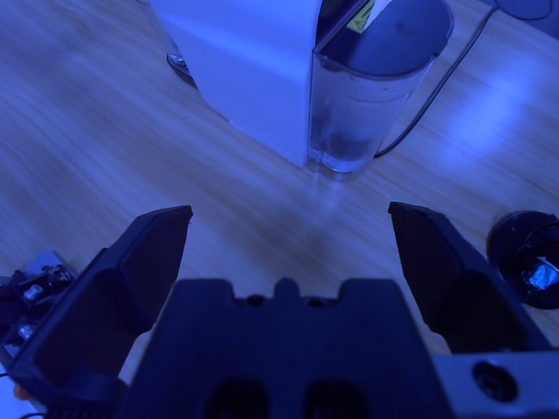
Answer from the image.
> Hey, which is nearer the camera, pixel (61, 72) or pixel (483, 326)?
Pixel (483, 326)
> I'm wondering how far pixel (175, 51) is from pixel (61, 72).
Approx. 20.9 cm
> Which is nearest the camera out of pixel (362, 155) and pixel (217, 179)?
Pixel (362, 155)
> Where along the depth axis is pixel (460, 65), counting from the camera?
Approx. 36.8 cm
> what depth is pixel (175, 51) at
Approx. 36.4 cm
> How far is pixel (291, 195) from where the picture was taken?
Approx. 32.5 cm
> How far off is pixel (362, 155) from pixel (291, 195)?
Approx. 9.8 cm
